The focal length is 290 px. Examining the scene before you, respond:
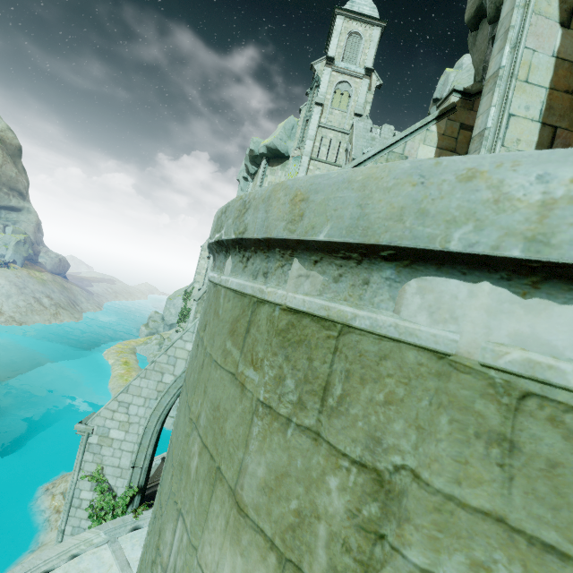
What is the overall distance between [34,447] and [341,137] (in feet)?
115

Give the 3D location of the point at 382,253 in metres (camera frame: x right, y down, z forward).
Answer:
(0.28, -0.10, 0.85)

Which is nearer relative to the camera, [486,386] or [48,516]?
[486,386]

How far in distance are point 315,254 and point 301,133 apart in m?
33.0

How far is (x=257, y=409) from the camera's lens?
1144 mm

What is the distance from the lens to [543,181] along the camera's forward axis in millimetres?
635

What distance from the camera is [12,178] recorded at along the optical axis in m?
50.3

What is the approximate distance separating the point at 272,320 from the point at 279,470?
1.80 feet

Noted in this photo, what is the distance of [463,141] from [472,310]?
1184cm

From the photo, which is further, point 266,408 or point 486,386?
point 266,408

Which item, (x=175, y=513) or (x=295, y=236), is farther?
(x=175, y=513)

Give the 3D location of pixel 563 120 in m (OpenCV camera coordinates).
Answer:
(5.47, -3.28, 5.65)

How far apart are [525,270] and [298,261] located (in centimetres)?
69

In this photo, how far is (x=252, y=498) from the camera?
42.6 inches

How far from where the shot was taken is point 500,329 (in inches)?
27.5

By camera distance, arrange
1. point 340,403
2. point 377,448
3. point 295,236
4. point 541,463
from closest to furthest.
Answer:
1. point 541,463
2. point 377,448
3. point 340,403
4. point 295,236

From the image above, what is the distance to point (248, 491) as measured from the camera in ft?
3.60

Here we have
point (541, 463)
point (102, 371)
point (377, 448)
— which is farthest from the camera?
point (102, 371)

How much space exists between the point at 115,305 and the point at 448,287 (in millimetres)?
78801

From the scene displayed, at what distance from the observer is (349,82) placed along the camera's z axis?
96.7ft

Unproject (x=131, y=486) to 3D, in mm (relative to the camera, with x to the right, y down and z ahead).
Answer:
(-5015, 6461, 9250)

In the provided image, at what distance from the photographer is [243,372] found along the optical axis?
128cm

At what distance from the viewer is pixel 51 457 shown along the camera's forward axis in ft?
55.5
